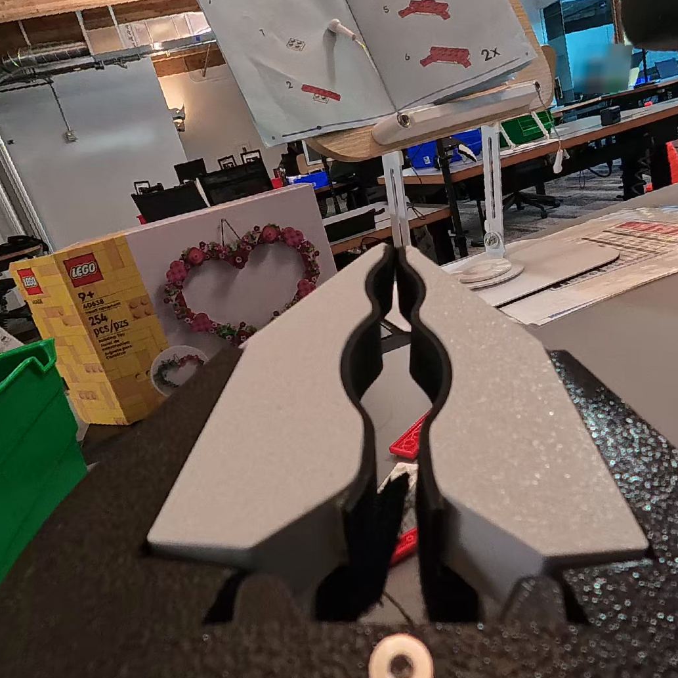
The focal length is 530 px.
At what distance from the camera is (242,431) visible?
0.270ft

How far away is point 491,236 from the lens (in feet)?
1.847

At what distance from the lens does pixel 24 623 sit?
6.3 cm

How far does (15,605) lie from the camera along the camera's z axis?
65 mm

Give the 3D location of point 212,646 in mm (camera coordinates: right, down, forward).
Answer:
(-12, 29, 55)

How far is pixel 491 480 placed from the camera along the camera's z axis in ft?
0.236

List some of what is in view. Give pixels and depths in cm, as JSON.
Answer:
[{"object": "instruction booklet", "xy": [344, 14], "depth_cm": 40.1}]

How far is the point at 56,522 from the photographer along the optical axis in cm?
7.3

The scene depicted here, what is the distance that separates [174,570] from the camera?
2.62 inches

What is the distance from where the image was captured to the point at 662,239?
473 millimetres
